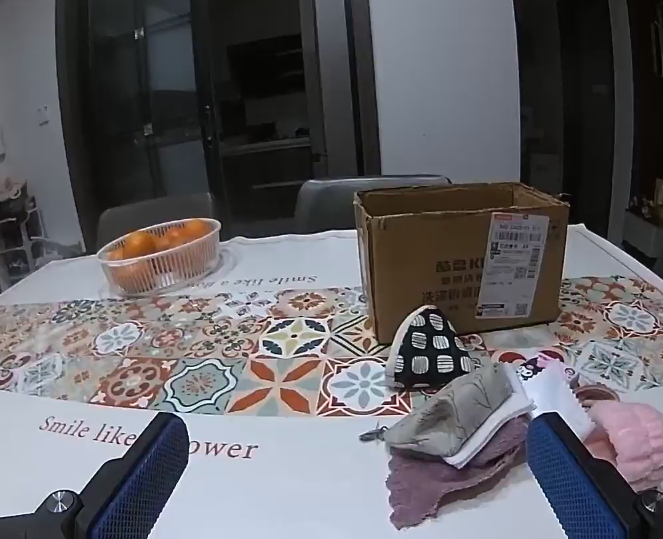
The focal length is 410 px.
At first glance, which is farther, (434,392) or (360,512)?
(434,392)

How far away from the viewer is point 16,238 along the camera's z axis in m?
1.70

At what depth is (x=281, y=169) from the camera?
3.58 m

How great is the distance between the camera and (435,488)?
10.04 inches

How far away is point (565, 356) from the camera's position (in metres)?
0.39

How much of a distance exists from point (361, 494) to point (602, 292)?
47.1 centimetres

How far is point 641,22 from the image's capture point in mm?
1695

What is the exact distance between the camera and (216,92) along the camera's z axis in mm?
1688

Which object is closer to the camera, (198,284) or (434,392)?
(434,392)

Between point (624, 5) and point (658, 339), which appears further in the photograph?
point (624, 5)

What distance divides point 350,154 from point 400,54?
48.9cm

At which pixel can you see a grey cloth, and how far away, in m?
[452,416], 0.277 m

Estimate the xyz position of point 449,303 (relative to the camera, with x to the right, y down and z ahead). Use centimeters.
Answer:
(12.9, 3.6, 43.5)

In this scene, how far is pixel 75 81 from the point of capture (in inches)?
65.02

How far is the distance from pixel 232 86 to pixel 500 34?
2.85m

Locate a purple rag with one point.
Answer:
[428,486]

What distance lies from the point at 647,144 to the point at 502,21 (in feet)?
5.03

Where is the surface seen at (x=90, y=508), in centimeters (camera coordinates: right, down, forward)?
(-5.1, 4.8, 6.3)

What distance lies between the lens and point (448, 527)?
23.0 centimetres
